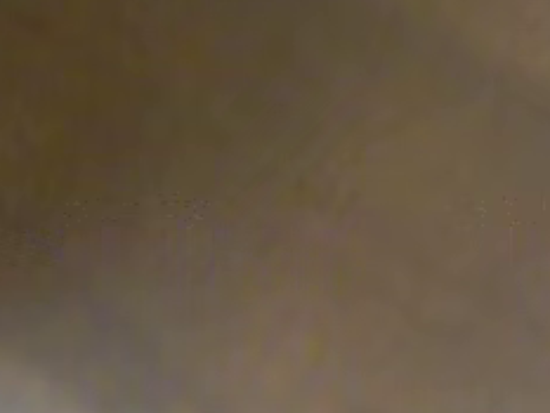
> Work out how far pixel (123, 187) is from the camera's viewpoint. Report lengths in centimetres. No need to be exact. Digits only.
42
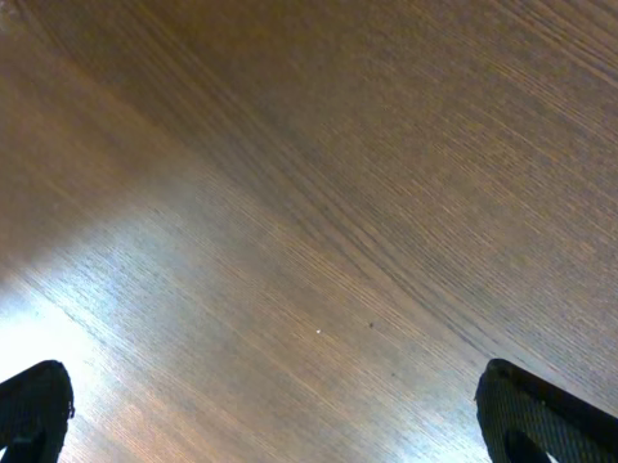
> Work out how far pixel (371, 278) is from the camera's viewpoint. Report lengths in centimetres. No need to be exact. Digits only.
29
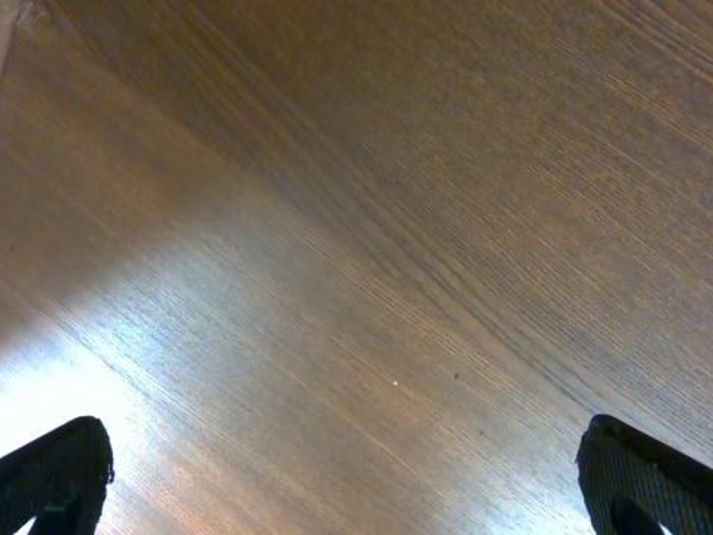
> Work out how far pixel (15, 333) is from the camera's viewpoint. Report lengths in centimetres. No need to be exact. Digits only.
40
